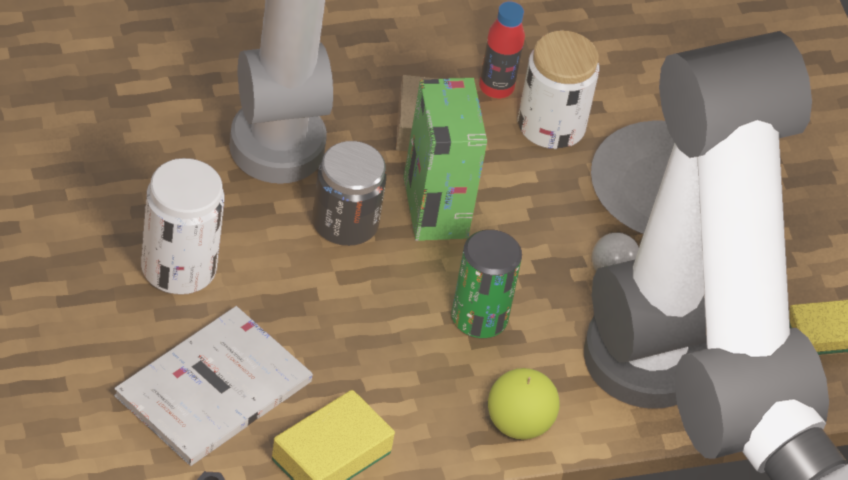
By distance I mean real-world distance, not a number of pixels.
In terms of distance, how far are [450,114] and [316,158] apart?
207 millimetres

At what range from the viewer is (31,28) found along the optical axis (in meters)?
4.058

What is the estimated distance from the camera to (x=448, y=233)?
12.825 feet

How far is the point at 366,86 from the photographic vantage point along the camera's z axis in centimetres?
406.0

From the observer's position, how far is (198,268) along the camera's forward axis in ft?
12.423

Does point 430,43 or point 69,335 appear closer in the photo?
point 69,335

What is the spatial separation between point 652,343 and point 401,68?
568 millimetres

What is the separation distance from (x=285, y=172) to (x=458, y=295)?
27.6 centimetres

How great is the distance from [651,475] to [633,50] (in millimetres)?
772

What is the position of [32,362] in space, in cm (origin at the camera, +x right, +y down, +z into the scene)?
(-43.4, 13.6, 373.3)

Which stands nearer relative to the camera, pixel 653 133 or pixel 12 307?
pixel 12 307

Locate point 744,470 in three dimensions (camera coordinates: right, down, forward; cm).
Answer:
(44.7, 32.2, 470.2)

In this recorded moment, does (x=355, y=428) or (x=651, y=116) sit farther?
(x=651, y=116)

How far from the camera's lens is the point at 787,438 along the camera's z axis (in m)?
3.360

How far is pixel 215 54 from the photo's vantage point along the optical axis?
4.065 meters

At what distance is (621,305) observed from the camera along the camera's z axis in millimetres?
3707

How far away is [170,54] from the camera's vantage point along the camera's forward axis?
4.057 metres
